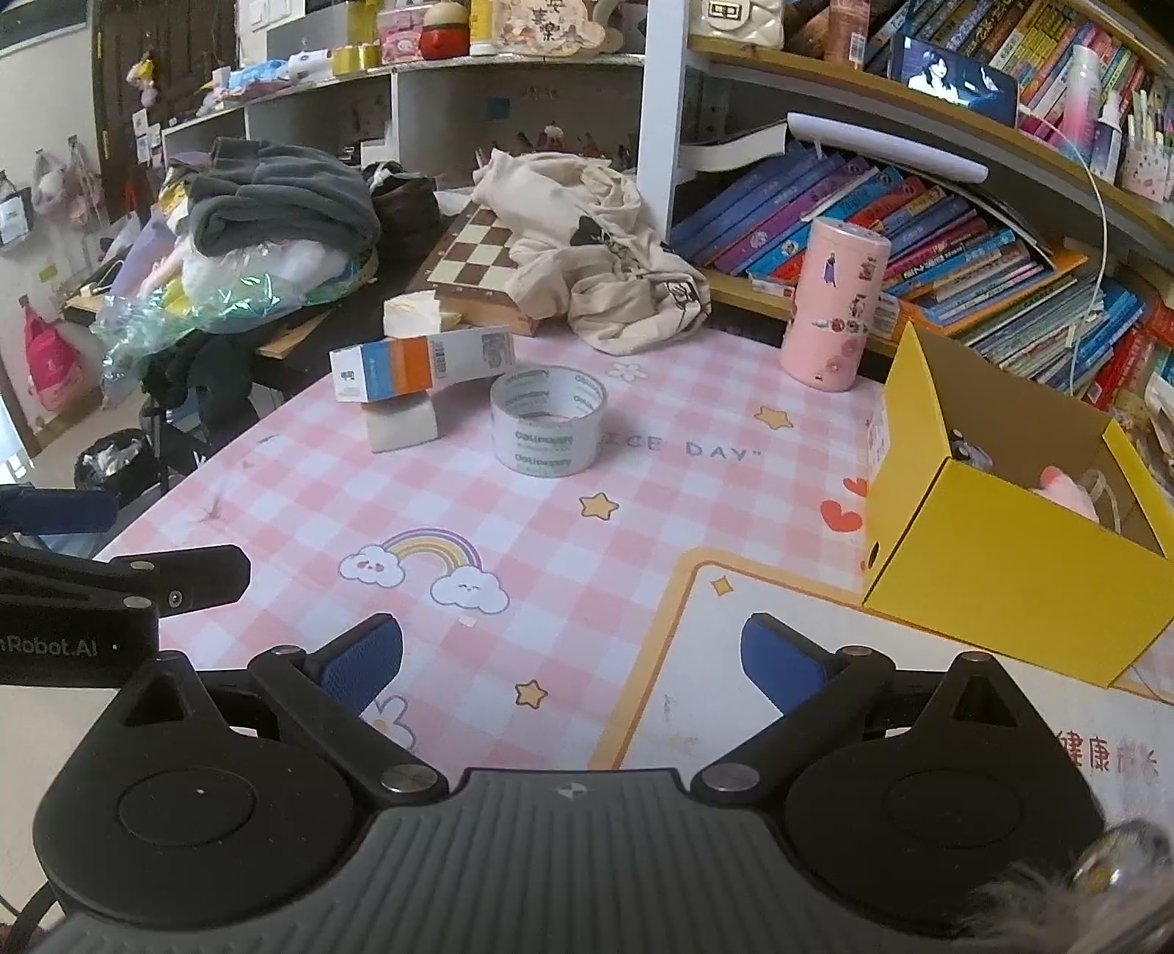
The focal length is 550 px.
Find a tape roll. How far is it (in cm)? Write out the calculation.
Location: (556, 442)
Opposite edges: (492, 421), (602, 421)
Span in pixels = 602 - 492 = 110 px
True span ~ 7.4 cm
Depth = focal length * true span / span in pixels = 550 * 7.4 / 110 = 37.0 cm
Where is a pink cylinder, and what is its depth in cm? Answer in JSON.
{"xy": [845, 260], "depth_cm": 42.0}
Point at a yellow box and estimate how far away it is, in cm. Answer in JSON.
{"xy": [968, 555], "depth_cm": 24.4}
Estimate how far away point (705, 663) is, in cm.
27.3
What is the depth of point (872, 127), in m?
0.491
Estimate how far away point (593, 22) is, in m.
0.430
